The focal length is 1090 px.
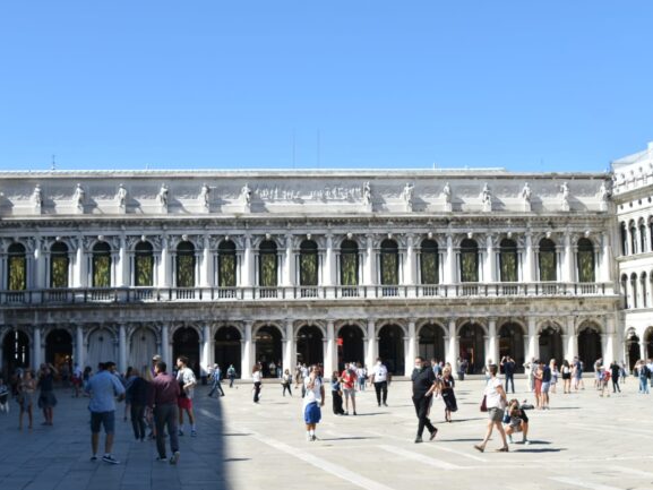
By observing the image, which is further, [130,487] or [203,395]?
[203,395]

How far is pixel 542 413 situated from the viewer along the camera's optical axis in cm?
3422

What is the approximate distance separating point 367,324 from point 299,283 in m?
4.77

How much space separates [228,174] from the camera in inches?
2613

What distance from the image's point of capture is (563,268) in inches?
2650

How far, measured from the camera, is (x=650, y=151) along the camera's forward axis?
228 ft

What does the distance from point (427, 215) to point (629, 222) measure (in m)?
12.3

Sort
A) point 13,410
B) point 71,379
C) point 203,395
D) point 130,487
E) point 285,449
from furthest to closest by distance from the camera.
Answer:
point 71,379 → point 203,395 → point 13,410 → point 285,449 → point 130,487

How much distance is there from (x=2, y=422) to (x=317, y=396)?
40.1 ft

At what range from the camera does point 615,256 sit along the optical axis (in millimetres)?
67174

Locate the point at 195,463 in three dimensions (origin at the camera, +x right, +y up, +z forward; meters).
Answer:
(-2.51, -4.17, 20.77)

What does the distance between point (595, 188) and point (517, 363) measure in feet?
39.7

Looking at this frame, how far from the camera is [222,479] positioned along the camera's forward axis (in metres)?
18.1

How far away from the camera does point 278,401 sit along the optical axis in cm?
4501

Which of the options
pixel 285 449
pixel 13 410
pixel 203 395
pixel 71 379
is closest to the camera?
pixel 285 449

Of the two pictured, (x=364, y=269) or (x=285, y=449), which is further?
(x=364, y=269)

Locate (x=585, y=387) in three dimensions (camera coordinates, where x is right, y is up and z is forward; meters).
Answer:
(12.62, -6.95, 53.20)

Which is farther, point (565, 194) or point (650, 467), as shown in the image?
point (565, 194)

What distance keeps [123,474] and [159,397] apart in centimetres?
217

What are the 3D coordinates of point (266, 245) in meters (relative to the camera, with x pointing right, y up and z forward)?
(-3.63, 0.00, 65.90)

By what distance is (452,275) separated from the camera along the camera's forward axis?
6604 cm

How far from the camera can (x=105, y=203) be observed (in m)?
65.6

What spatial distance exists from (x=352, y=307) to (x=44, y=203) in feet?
64.1
